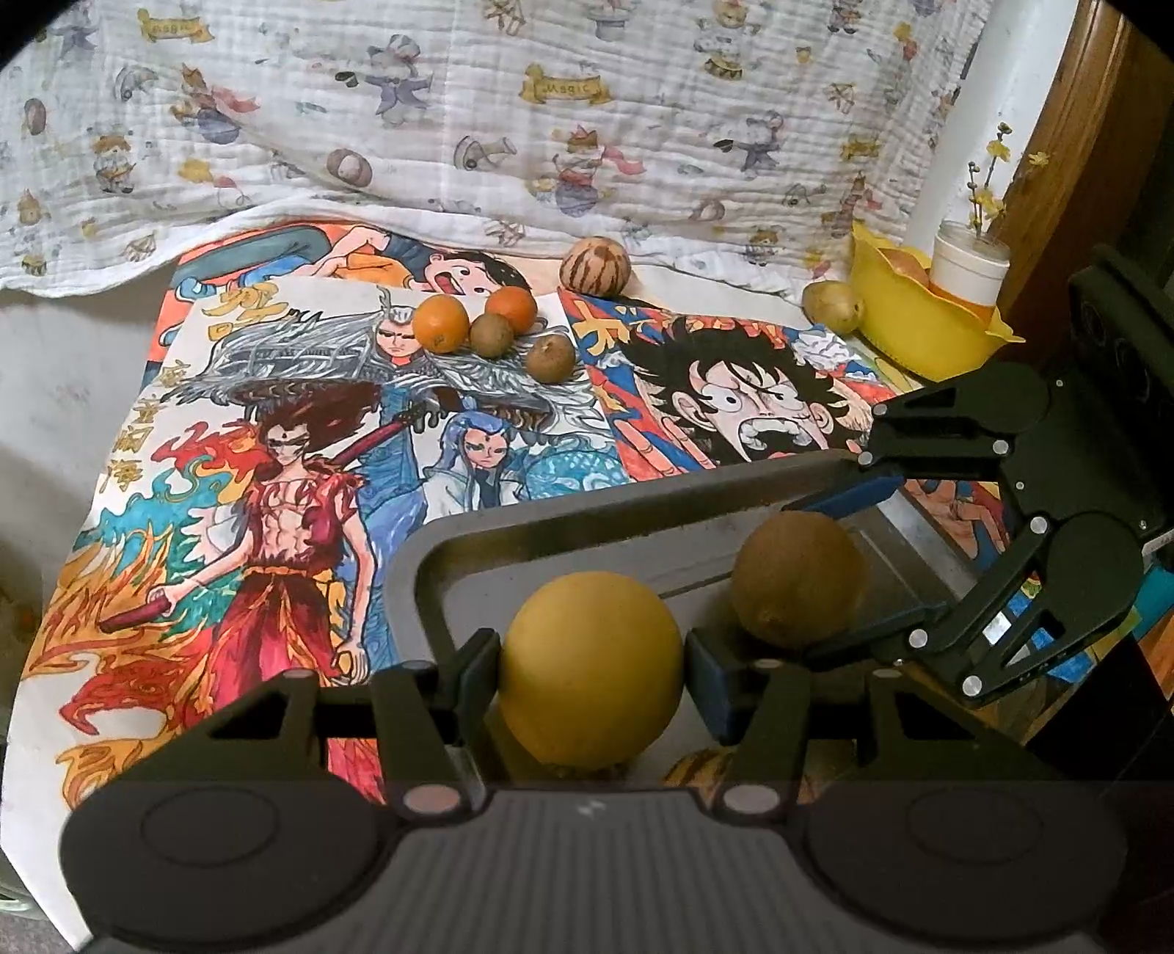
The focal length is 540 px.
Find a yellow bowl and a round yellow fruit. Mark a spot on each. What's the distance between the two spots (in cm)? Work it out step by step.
Yellow bowl: pixel (931, 336), depth: about 43.0 cm
Round yellow fruit: pixel (593, 657), depth: about 13.6 cm
Gap in the image plane: about 38.5 cm
Depth gap = 43.0 - 13.6 = 29.4 cm
Total distance = sqrt(gap in the image plane^2 + depth gap^2) = sqrt(38.5^2 + 29.4^2) = 48.4 cm
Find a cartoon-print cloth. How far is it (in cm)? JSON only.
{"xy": [727, 137], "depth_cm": 38.0}
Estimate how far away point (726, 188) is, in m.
0.422
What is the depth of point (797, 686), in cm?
9.3
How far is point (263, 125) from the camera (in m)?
0.267
